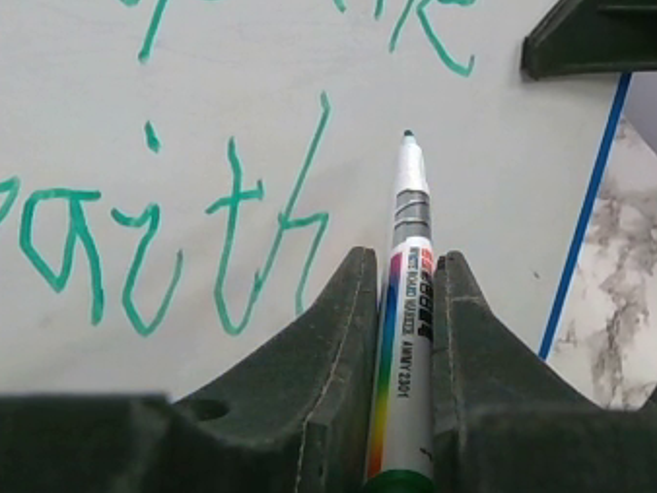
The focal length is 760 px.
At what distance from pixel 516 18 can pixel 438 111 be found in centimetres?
4.6

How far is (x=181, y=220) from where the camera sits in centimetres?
26.0

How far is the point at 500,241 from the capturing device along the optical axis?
32.5 cm

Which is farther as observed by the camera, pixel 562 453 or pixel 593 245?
pixel 593 245

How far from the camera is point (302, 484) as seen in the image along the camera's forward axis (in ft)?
0.22

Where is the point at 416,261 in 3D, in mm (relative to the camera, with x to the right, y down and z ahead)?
(17, 3, 147)

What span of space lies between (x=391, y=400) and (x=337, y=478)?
22mm

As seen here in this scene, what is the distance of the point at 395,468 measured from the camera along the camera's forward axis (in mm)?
97

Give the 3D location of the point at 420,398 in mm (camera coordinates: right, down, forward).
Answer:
(13, 21, 106)

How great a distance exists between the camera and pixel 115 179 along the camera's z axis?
0.803 feet

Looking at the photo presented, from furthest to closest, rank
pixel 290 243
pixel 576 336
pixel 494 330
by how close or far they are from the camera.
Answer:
1. pixel 576 336
2. pixel 290 243
3. pixel 494 330

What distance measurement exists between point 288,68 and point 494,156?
0.324 ft

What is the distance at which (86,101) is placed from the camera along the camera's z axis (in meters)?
0.23

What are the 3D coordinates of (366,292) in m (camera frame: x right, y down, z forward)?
(0.006, 0.007, 0.124)

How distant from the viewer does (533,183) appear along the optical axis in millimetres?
318

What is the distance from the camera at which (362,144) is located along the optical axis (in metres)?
0.27

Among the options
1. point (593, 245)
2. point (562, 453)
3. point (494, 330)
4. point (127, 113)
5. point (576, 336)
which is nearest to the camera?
point (562, 453)

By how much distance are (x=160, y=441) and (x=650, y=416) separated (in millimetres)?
25

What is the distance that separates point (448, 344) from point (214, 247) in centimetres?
18.0

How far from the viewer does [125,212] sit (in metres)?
0.25

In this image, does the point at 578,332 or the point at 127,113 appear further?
the point at 578,332

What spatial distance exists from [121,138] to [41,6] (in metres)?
0.04

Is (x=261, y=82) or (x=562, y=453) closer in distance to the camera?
(x=562, y=453)
